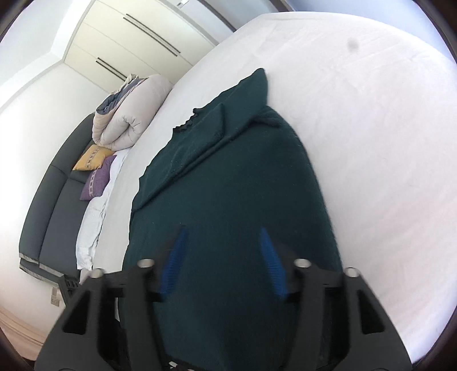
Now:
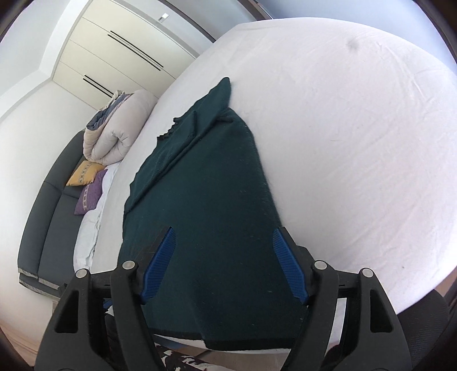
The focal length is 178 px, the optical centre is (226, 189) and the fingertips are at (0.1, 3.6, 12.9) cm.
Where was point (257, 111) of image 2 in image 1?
[309, 119]
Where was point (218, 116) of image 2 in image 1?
[256, 116]
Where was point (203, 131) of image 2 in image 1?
[235, 132]
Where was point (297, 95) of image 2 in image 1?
[363, 108]
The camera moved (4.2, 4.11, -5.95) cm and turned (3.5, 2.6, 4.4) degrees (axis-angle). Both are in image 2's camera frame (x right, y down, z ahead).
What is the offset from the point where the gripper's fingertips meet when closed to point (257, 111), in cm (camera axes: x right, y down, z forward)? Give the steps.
Same point in image 1: (309, 119)
Lens distortion: too large to triangulate
Estimated depth ≈ 27.0 cm
Right of the camera ≈ 5.1 cm
Down from the camera ≈ -12.9 cm
From the fingertips = (right, down, depth) - fingertips = (5.1, -12.9, 27.0) - (0.1, 3.6, 12.9) = (5.0, -16.5, 14.1) cm
Between the fingers? no
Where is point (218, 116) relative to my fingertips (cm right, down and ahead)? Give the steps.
Same point in image 1: (256, 116)
Lens distortion: too large to triangulate
Estimated depth ≈ 32.8 cm
Right of the camera ≈ -1.6 cm
Down from the camera ≈ -14.3 cm
From the fingertips = (right, down, depth) - fingertips = (-1.6, -14.3, 32.8) - (0.1, 3.6, 12.9) = (-1.7, -17.9, 19.9) cm
Between the fingers? no
